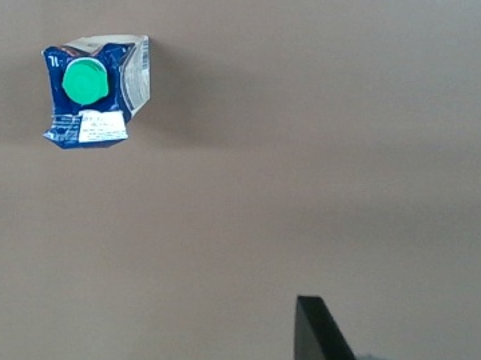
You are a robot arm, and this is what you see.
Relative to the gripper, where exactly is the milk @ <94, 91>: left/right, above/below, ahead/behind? Left: 5.1 cm, up: 5.6 cm and forward: 21.7 cm
